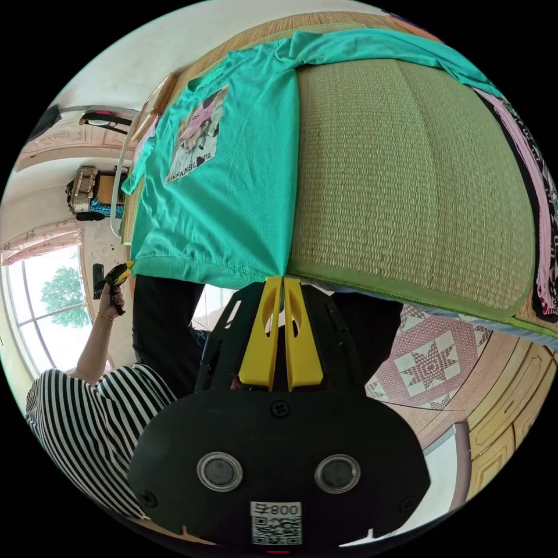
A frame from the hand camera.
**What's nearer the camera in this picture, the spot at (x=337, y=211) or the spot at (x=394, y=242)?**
The spot at (x=394, y=242).

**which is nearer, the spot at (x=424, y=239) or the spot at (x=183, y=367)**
The spot at (x=424, y=239).

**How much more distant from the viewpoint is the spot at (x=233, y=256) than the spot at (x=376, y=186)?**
10.0 cm.

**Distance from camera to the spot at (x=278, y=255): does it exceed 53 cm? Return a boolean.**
False

